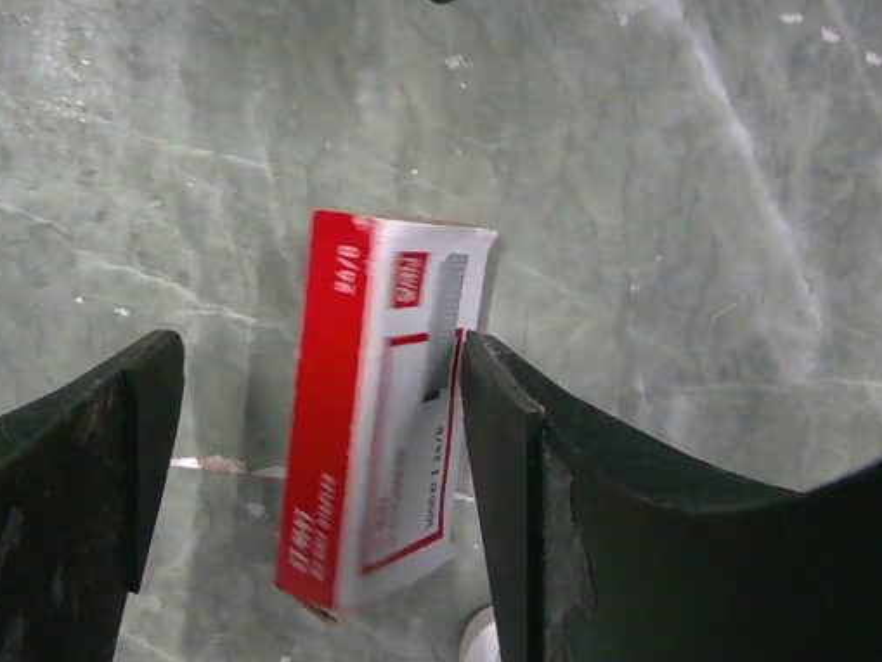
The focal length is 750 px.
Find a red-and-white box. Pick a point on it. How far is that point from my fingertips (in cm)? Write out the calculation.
Where the fingertips would meet: at (319, 352), depth ≈ 14.9 cm
Red-and-white box: at (397, 271), depth ≈ 13.0 cm
Forward = object depth − fingertip depth = 13.0 − 14.9 = -1.9 cm
Right of the fingertips ≈ 1.4 cm
Down from the fingertips ≈ -1.6 cm
Straight-line distance = √(forward² + right² + down²) = √((-1.9)² + 1.4² + (-1.6)²) = 2.9 cm
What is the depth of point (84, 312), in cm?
16.2
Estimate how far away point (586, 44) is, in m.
0.157
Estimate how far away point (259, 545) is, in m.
0.166
